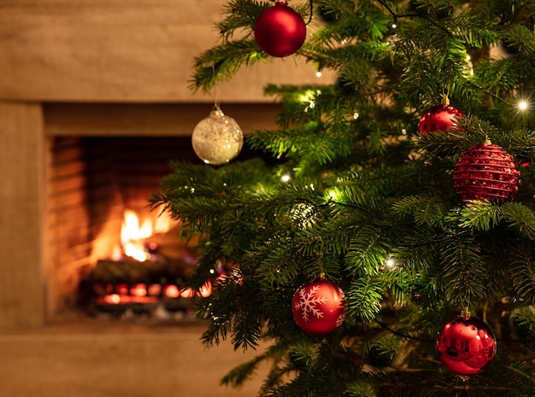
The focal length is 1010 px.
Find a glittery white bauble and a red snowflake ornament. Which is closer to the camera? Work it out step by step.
Glittery white bauble: at (217, 138), depth: about 144.8 cm
Red snowflake ornament: at (319, 307), depth: about 115.6 cm
Depths: 115.6 < 144.8
Closer to the camera: red snowflake ornament
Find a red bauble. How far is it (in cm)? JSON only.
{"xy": [486, 174], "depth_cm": 111.6}
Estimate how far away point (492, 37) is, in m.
1.24
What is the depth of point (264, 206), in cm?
124.8
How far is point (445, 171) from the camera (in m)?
1.29
